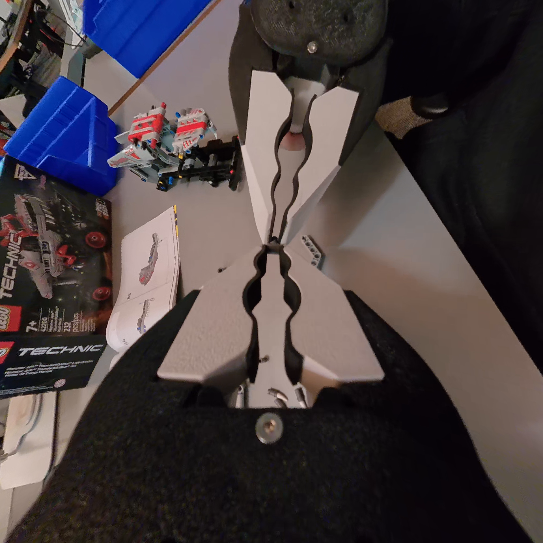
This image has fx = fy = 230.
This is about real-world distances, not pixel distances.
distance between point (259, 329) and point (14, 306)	28.8 cm
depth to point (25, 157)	53.9 cm
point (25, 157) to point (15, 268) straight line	45.9 cm
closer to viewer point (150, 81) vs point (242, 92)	point (242, 92)
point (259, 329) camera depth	23.7 cm
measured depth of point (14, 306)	26.5 cm
